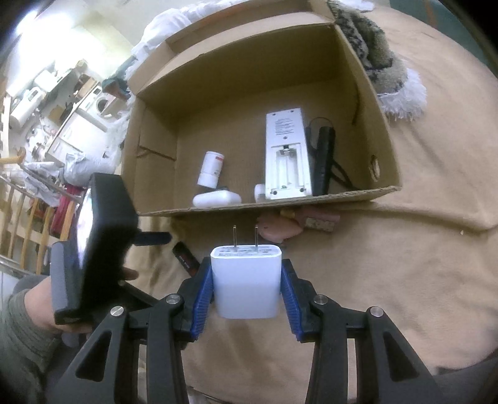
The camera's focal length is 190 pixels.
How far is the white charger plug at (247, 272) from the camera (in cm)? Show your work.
Real size ≈ 3.9 cm
Edge pixels: (212, 272), (281, 272)
Size in the image = 281 - 212 = 69 px
Distance from the camera = focal length · real size / size in the image = 190 · 3.9 / 69 = 10.7 cm
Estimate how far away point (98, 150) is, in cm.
194.9
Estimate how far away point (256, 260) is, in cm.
10.2
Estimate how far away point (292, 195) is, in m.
0.175
